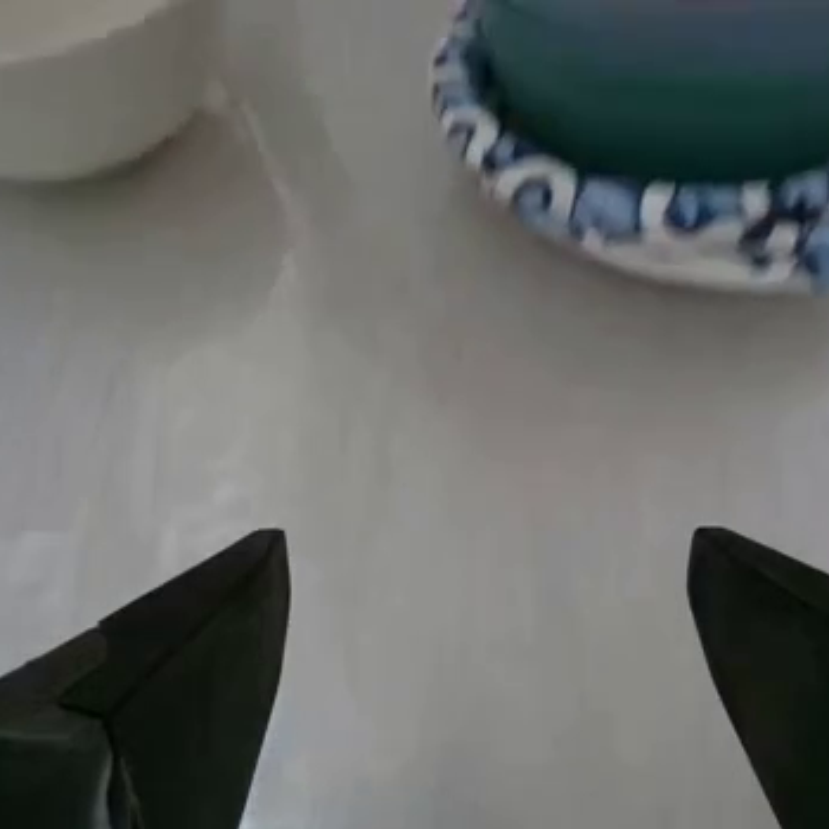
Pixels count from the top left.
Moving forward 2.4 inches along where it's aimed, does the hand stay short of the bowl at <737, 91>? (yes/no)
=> Yes.
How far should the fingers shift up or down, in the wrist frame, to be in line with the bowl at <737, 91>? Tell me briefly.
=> Around 2.9 inches up, I think.
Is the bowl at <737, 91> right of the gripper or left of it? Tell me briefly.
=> Right, judging by the image.
